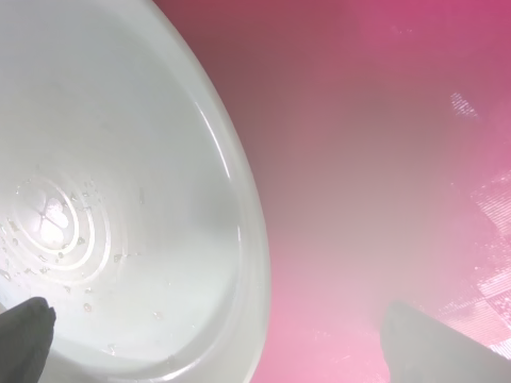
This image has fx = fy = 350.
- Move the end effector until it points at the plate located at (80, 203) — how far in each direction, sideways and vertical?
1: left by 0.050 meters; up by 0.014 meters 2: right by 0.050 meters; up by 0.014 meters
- 1
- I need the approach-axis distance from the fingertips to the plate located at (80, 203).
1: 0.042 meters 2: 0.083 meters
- 1
